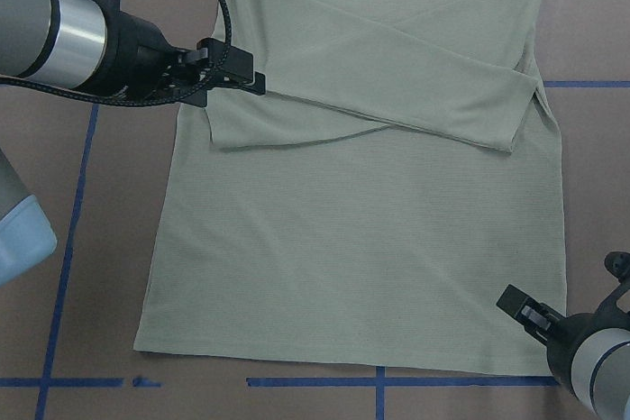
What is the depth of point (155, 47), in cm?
53.3
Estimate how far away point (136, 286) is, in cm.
79.5
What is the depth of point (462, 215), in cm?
82.8
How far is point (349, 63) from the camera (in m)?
0.901
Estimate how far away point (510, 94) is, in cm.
88.2
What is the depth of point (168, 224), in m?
0.815
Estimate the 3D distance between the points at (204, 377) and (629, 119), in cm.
65.7
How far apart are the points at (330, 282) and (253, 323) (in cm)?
10.5
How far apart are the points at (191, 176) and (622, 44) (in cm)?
64.4
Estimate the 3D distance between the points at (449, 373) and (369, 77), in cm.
41.0
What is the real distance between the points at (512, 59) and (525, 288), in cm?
32.0
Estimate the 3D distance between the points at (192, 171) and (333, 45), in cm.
26.5
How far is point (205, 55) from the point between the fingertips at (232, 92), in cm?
12.1
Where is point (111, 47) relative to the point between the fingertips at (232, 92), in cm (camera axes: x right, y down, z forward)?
-5.3, -1.8, -16.6
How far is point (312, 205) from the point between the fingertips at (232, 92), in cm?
21.8
